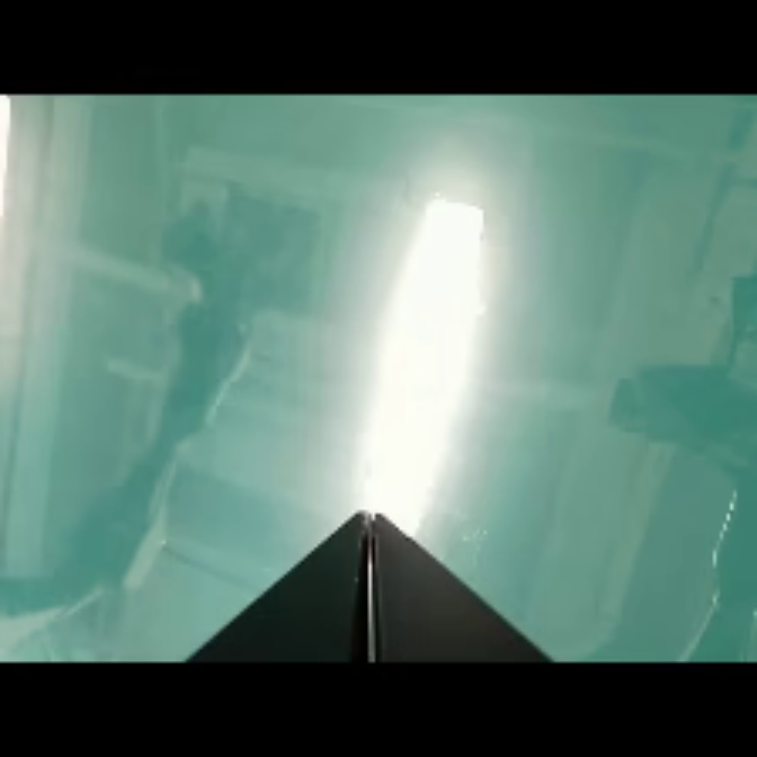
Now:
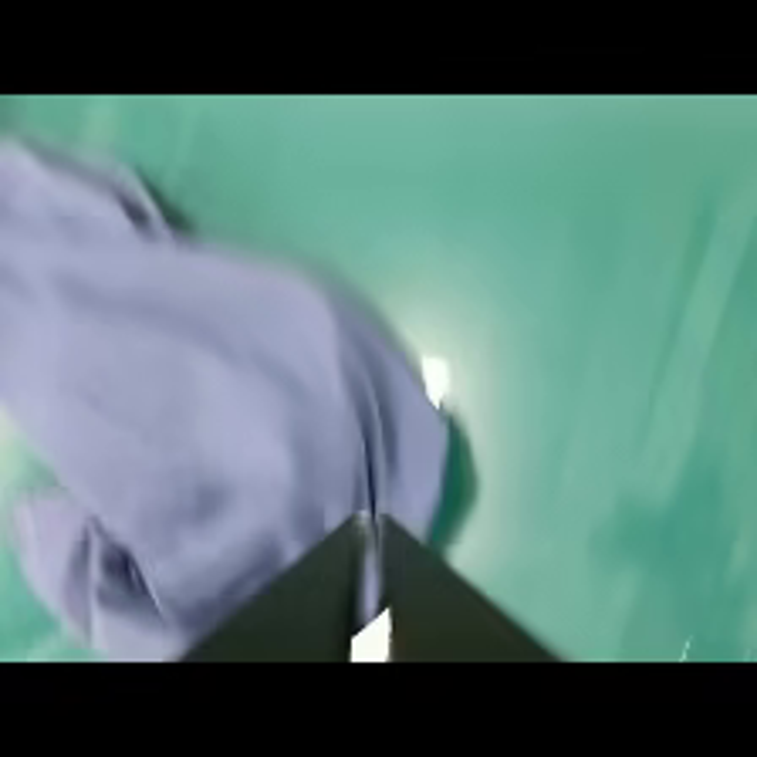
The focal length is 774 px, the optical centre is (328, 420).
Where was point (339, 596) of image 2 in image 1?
on the gripper
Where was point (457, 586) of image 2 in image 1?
on the gripper
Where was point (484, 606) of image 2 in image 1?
on the gripper
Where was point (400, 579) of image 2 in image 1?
on the gripper
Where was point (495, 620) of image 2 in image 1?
on the gripper
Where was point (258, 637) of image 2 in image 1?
on the gripper
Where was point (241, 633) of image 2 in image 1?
on the gripper
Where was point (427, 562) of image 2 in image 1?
on the gripper
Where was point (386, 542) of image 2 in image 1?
on the gripper
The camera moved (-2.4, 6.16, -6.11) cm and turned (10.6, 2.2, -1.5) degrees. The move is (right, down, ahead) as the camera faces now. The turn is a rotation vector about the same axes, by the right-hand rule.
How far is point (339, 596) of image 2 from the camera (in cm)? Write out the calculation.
Same point in image 1: it moves with the camera, so can't triangulate
Estimated depth ≈ 12.5 cm
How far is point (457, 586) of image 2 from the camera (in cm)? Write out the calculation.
Same point in image 1: it moves with the camera, so can't triangulate
Estimated depth ≈ 12.7 cm
